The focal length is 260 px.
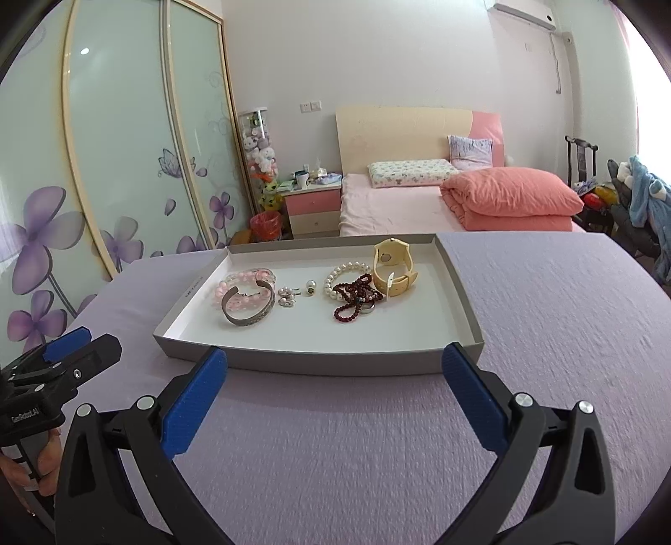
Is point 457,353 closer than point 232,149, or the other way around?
point 457,353

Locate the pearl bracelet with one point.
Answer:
[342, 279]

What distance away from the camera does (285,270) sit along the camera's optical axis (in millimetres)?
365

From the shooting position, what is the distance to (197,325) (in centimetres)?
28.7

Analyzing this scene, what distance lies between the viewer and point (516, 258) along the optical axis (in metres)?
0.323

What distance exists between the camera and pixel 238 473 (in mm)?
138

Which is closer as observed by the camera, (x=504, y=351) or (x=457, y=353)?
(x=457, y=353)

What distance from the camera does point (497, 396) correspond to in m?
0.063

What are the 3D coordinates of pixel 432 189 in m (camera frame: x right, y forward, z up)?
(0.654, 1.593, 0.557)

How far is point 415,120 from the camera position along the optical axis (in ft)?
5.867

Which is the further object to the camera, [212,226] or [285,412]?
[212,226]

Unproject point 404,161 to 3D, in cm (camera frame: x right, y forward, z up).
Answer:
(55.8, 188.8, 88.8)

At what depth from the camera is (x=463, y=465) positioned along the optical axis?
12.5 cm

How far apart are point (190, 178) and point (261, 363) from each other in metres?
1.573

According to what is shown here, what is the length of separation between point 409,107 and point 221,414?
2260 mm

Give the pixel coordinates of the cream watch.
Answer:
(394, 266)

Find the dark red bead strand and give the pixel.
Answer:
[357,300]

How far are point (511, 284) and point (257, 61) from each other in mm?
2440

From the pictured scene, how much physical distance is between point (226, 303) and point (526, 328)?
349 mm

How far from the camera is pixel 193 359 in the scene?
0.232 m
